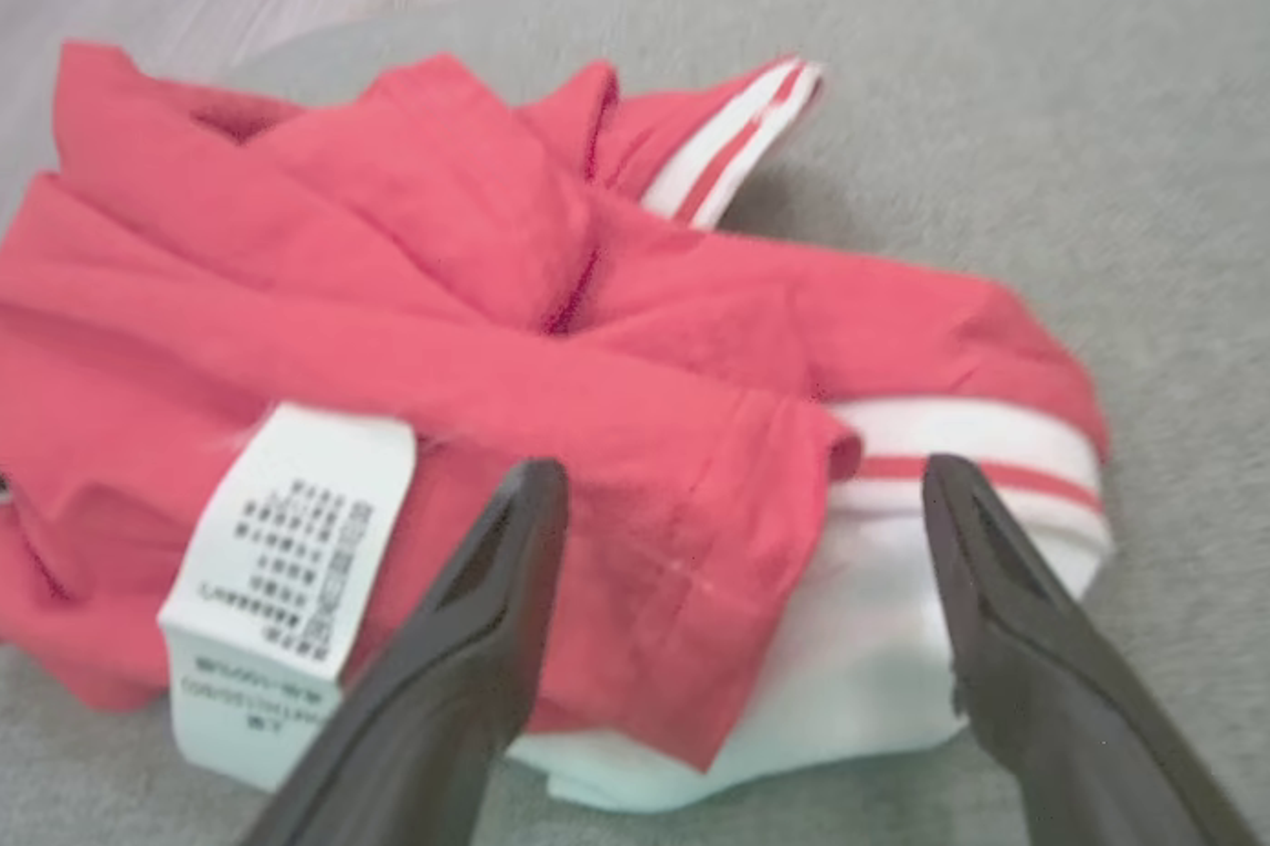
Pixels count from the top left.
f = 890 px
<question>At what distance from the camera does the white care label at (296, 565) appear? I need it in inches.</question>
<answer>I'd say 4.4 inches.</answer>
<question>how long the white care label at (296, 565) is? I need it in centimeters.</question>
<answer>Probably 5.3 centimeters.</answer>
